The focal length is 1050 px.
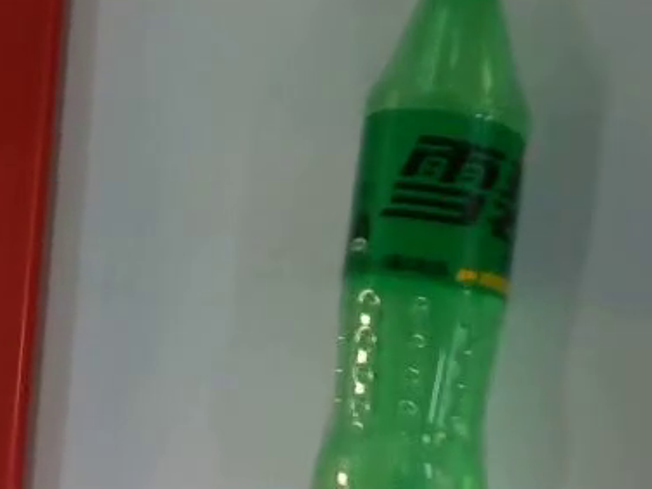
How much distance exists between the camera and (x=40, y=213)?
17.07 inches

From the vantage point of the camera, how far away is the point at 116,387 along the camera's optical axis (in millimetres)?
422

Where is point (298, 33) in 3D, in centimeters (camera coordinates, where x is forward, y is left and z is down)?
(43.3, 1.1, -8.6)

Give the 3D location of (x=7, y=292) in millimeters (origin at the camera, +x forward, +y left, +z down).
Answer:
(431, 130, 20)

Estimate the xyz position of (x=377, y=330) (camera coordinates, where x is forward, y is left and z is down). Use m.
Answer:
(0.353, -0.017, 0.029)

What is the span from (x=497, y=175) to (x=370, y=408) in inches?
3.53

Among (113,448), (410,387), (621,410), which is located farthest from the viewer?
(113,448)

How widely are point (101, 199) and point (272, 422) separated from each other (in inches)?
4.60

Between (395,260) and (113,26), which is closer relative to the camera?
(395,260)

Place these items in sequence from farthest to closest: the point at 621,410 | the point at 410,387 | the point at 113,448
1. the point at 113,448
2. the point at 621,410
3. the point at 410,387

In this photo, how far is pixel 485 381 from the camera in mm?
365

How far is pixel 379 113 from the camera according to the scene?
0.364m

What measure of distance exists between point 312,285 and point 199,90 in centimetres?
9.4

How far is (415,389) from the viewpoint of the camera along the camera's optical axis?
34.8 centimetres

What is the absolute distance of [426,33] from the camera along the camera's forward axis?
374mm

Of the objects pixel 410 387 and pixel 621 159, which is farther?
pixel 621 159

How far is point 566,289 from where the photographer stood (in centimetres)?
40.0

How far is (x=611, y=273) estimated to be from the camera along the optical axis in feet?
1.305

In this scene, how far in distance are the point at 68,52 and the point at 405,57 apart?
15.7 cm

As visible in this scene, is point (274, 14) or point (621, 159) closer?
point (621, 159)

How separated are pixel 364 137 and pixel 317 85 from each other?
0.065 metres

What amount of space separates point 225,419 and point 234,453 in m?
0.014

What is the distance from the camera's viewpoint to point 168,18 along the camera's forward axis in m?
0.444
